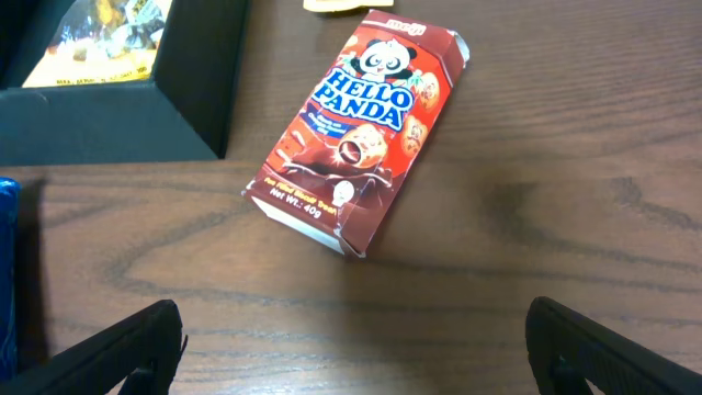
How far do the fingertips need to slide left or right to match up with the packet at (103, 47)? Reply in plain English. It's 15.1 centimeters left.
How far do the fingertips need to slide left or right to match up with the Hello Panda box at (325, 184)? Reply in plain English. It's 1.2 centimeters left.
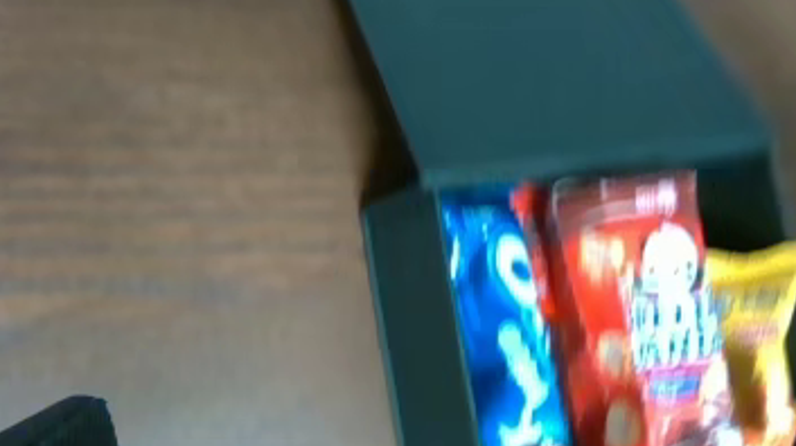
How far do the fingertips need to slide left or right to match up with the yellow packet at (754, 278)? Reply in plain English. It's 14.7 centimeters right.
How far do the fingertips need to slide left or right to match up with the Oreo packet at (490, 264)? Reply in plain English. It's 1.7 centimeters right.
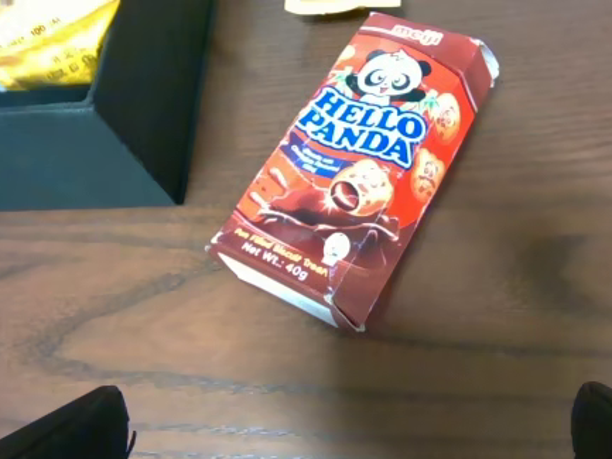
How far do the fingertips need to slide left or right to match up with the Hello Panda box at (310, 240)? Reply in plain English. It's 1.3 centimeters left.
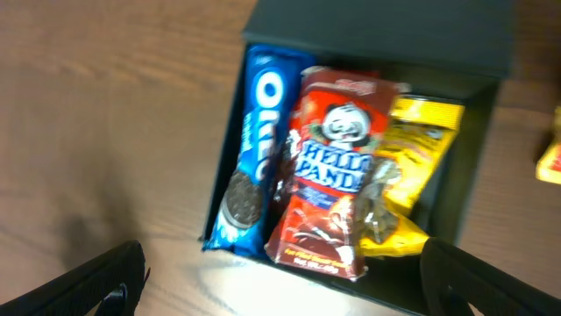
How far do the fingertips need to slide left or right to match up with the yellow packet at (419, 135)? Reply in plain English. It's 12.6 centimeters right.
